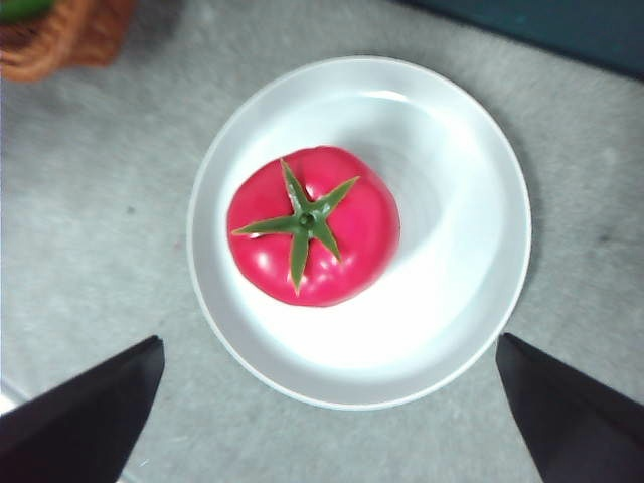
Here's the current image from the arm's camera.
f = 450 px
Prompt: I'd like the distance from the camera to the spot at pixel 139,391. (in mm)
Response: Roughly 109 mm.

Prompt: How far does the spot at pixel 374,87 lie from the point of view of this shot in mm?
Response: Roughly 250 mm.

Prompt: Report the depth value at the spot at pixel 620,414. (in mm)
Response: Roughly 80 mm.

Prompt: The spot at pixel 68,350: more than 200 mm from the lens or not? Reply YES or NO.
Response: YES.

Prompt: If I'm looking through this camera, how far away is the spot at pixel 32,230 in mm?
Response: Roughly 322 mm.

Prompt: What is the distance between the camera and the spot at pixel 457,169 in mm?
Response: Roughly 238 mm.

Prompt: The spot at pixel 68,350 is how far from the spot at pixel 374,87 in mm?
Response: Roughly 262 mm.

